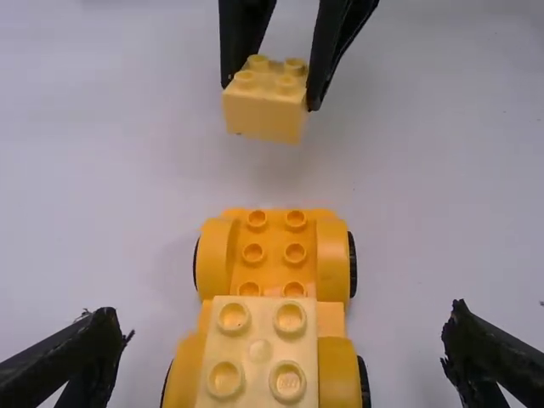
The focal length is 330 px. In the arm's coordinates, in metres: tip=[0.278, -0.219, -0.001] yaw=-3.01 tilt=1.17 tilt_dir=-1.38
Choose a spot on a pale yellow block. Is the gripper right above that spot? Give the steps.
Pale yellow block: pixel (259, 350)
Where the gripper would land: (281, 329)
Offset right in the image ≈ -0.006 m
Offset up in the image ≈ -0.005 m
Image right, in the arm's axes = (cos(yaw), sin(yaw)) = (cos(-3.01), sin(-3.01)) = (-0.991, -0.131)
Image up, in the arm's axes = (-sin(yaw), cos(yaw)) = (0.131, -0.991)
Move = offset right × image right + offset up × image up = -0.006 × (-0.991, -0.131) + (-0.005) × (0.131, -0.991) = (0.005, 0.006) m
New position = tip + move = (0.278, -0.219) + (0.005, 0.006) = (0.283, -0.213) m
Length of the move = √(0.005² + 0.006²) = 0.008 m
Lined up (within 0.02 m)? 0.008 < 0.02, so yes
